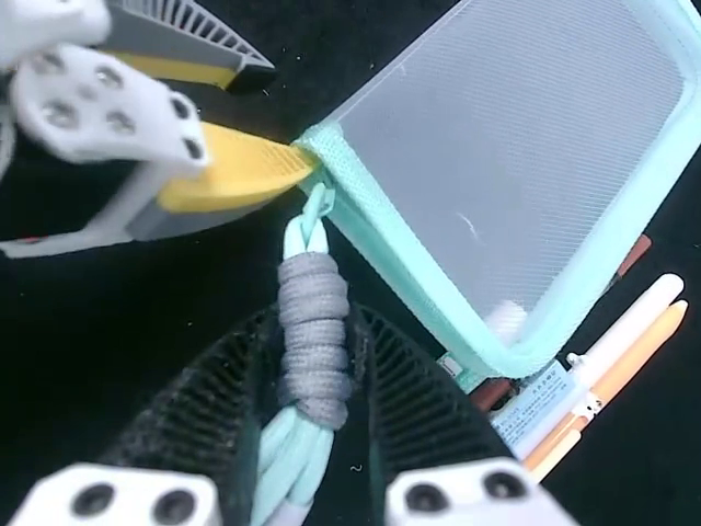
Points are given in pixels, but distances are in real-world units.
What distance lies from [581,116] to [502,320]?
0.089 m

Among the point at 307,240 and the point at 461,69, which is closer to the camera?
the point at 307,240

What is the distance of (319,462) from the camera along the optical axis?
102 millimetres

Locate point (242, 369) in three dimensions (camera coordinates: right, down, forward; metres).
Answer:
(-0.021, 0.020, 0.091)

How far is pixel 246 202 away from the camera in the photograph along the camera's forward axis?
0.136 m

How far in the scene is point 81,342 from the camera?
199mm

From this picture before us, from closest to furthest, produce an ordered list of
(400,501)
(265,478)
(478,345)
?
(400,501), (265,478), (478,345)

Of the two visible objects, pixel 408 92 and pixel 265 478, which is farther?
pixel 408 92

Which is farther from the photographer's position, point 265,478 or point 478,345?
point 478,345

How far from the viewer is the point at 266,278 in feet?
0.699

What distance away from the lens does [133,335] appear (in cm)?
20.2

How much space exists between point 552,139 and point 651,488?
6.81 inches

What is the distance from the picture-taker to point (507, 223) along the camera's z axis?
0.610 ft

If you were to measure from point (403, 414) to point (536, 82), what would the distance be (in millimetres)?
159

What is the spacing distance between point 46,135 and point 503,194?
5.83 inches

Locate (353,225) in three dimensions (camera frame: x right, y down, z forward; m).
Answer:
(-0.002, -0.012, 0.154)

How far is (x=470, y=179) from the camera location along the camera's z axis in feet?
0.600

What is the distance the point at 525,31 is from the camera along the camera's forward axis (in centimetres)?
19.6

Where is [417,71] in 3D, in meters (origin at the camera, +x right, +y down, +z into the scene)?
(0.022, -0.070, 0.182)

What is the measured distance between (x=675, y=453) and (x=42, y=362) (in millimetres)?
286

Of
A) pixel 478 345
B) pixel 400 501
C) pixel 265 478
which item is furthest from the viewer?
pixel 478 345

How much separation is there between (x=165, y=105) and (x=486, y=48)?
0.126m

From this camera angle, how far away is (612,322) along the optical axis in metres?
0.237
